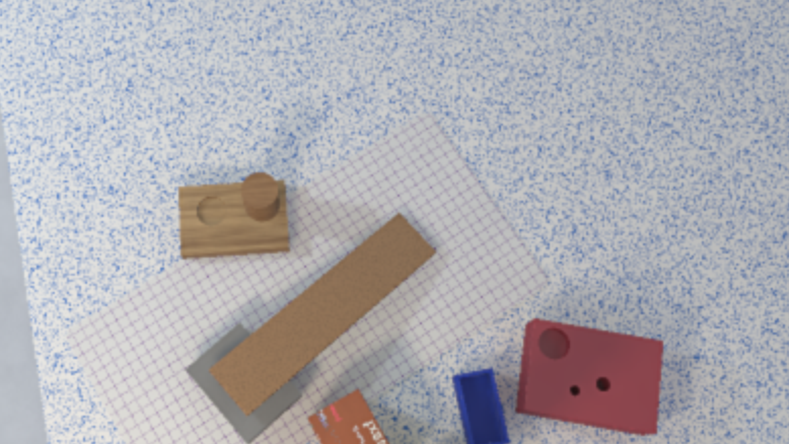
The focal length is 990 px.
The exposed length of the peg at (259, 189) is 0.05 meters.
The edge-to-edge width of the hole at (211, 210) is 0.03 meters.
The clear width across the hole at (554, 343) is 0.03 meters.
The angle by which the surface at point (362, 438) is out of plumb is 90°.
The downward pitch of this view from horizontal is 75°.
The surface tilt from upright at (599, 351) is 90°.
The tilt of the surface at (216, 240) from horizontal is 0°.
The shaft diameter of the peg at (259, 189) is 0.03 meters.
